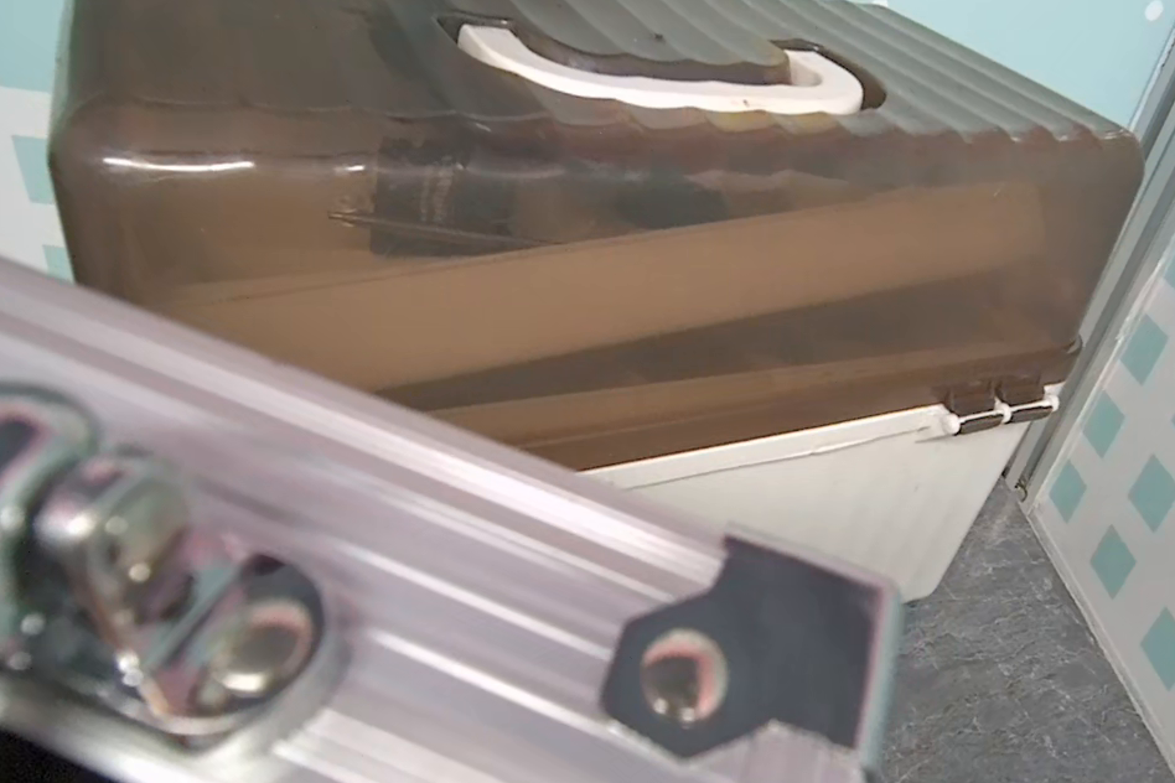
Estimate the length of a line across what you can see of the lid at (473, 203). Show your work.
True size ≈ 30.5 cm
Edges: (52, 153), (1093, 279)
Size in pixels = √((1093 − 52)² + (279 − 153)²) = 1049 px
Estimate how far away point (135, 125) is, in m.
0.159
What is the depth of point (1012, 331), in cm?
31.2
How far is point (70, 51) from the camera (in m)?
0.177
